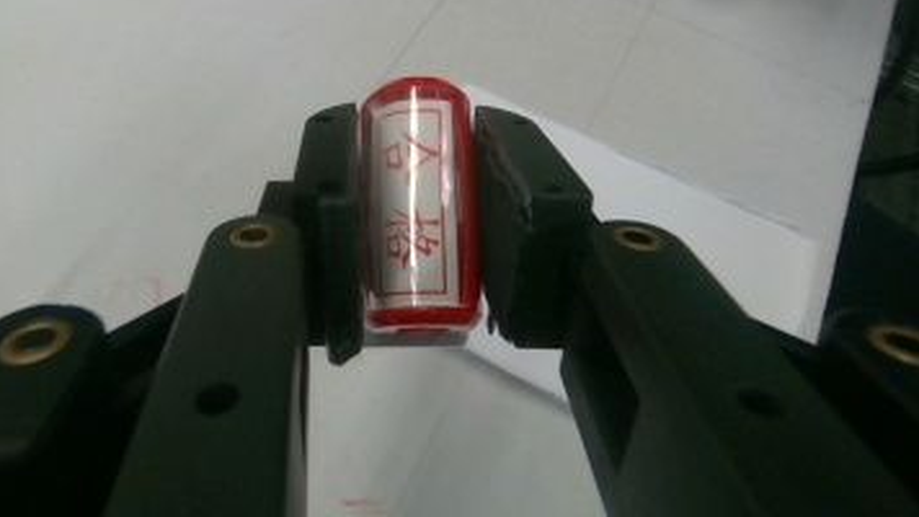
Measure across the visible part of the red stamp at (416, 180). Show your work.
Actual span ≈ 4.8 cm
Edges: (412, 78), (424, 328)
Span in pixels = √((424 − 412)² + (328 − 78)²) = 250 px
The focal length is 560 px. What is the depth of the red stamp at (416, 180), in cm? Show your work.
Depth = focal length × actual span ÷ span in pixels = 560 × 4.8 ÷ 250 = 10.8 cm
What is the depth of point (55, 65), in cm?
25.7
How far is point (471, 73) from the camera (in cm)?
26.0
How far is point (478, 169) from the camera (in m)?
0.107
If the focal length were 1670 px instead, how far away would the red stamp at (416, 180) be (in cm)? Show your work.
Depth = focal length × actual span ÷ span in pixels = 1670 × 4.8 ÷ 250 = 32.1 cm
